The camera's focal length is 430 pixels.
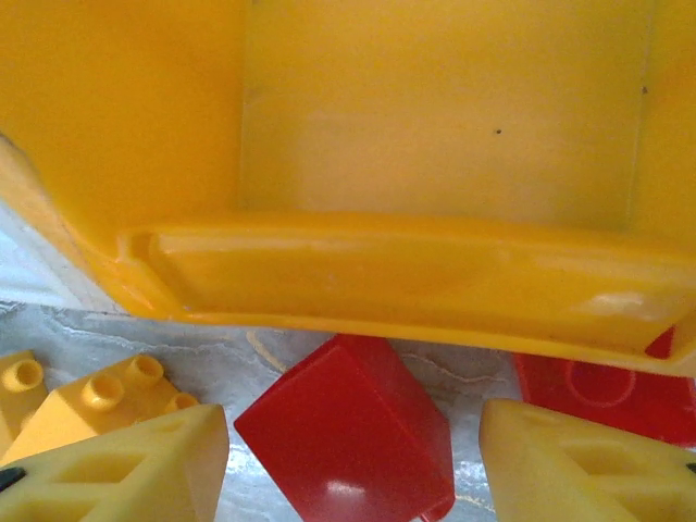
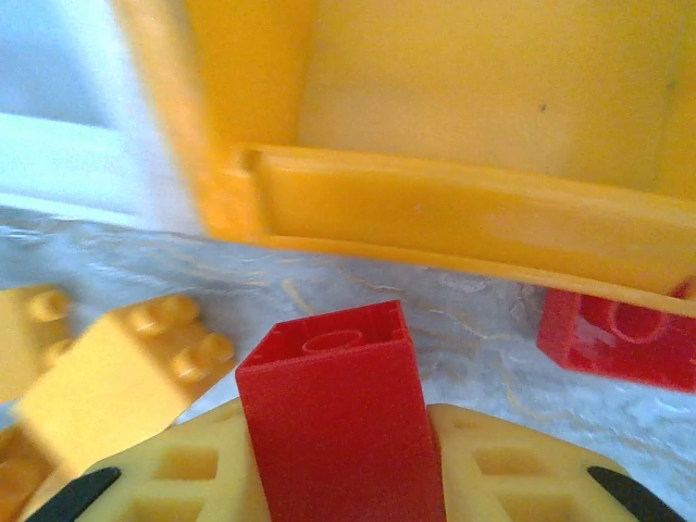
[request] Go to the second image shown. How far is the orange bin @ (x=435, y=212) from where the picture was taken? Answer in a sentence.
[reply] That's 8.3 centimeters.
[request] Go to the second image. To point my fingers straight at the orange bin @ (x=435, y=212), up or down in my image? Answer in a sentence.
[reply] Shift up.
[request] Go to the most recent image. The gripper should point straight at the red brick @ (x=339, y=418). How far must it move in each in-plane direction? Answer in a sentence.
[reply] Go 0.3 centimeters left and 1.9 centimeters up.
